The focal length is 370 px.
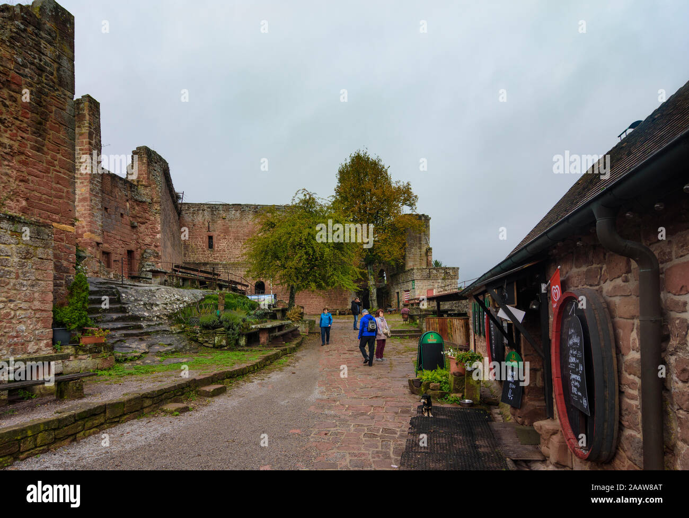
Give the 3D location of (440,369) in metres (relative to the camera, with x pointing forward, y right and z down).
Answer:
(7.49, 1.92, 2.21)

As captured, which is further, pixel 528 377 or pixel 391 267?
pixel 391 267

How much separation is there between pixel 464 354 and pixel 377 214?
24333 millimetres

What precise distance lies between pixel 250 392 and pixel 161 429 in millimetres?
2344

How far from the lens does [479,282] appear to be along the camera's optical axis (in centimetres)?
566

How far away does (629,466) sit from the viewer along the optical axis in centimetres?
235

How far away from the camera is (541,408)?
15.7ft

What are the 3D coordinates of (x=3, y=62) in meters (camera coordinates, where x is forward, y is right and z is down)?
(7.34, -6.70, -3.86)

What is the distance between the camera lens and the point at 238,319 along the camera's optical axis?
11.8 meters

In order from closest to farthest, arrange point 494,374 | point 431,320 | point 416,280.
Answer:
point 494,374 < point 431,320 < point 416,280

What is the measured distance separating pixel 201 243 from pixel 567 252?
1327 inches

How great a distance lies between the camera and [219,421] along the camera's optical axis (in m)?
5.43

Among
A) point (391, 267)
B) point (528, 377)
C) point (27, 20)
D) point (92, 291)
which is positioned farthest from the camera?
point (391, 267)

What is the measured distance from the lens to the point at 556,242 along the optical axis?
2854mm

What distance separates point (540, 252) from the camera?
3752 mm

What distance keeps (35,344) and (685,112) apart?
9.26 metres

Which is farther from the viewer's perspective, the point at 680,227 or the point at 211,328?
the point at 211,328

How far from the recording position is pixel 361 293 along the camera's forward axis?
3709 centimetres

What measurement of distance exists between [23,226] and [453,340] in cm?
1100

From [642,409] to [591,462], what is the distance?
1118mm

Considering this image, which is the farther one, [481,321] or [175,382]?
[481,321]

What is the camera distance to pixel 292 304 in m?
18.9
